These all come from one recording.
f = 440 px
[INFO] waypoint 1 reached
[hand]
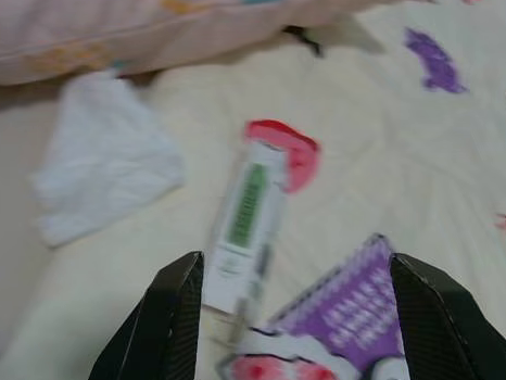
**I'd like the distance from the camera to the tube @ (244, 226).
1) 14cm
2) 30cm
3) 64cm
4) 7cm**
2) 30cm

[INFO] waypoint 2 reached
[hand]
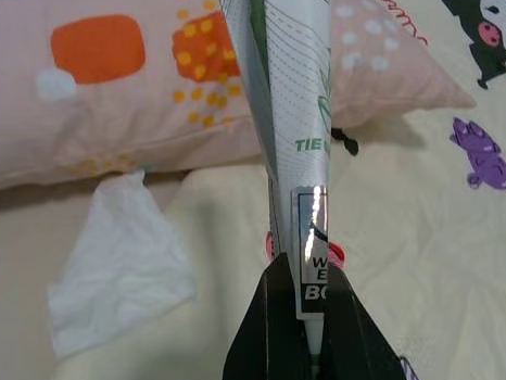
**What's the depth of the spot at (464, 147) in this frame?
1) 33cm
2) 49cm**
2) 49cm

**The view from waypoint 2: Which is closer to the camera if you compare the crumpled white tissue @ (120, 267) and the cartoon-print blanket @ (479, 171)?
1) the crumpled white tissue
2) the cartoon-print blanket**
1) the crumpled white tissue

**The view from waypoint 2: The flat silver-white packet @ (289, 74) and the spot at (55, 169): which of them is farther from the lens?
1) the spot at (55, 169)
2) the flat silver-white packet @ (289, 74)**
1) the spot at (55, 169)

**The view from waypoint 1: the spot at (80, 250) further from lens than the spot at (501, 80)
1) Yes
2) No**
2) No

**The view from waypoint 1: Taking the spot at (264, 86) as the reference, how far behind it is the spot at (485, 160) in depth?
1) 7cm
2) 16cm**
1) 7cm

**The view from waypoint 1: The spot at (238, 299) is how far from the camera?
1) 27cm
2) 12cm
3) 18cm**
1) 27cm

